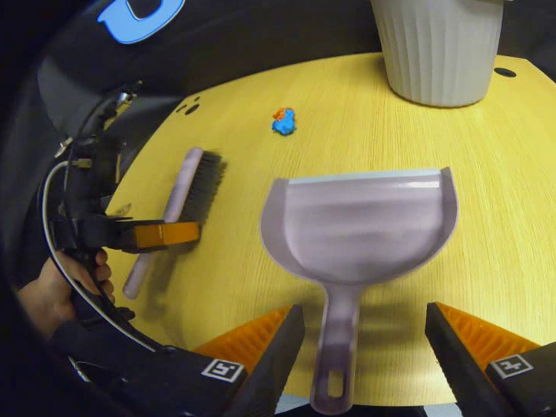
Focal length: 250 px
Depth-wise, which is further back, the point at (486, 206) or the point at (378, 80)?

The point at (378, 80).

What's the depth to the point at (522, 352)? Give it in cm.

4.6 cm.

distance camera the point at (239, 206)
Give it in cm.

34.4 cm.

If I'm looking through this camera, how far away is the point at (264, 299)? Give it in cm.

25.5 cm.

